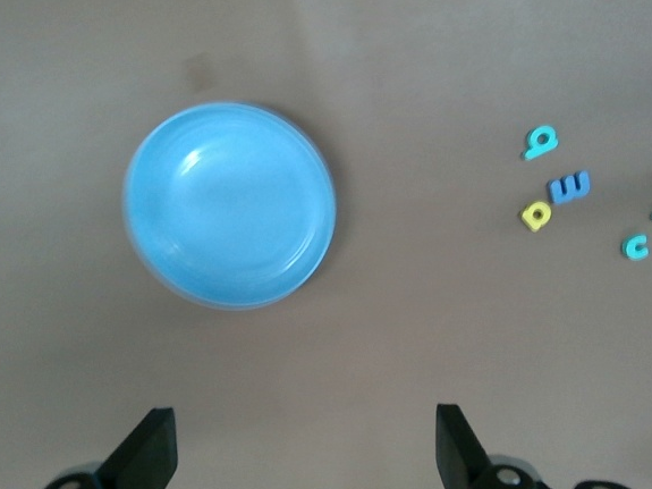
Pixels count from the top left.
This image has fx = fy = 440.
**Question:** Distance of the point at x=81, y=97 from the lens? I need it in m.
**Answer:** ~0.414 m

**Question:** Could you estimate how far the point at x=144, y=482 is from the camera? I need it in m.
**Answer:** ~0.126 m

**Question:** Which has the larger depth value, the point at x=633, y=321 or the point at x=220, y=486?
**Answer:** The point at x=220, y=486

